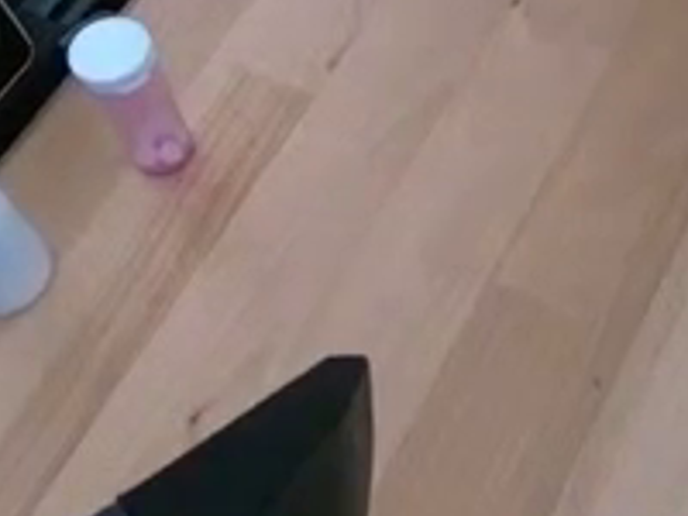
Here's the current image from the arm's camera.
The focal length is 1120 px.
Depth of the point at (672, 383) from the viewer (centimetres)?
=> 30.5 centimeters
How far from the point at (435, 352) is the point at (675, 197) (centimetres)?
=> 10.2 centimeters
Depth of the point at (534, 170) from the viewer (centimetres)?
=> 39.6 centimeters
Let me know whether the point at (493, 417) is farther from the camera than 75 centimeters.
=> no
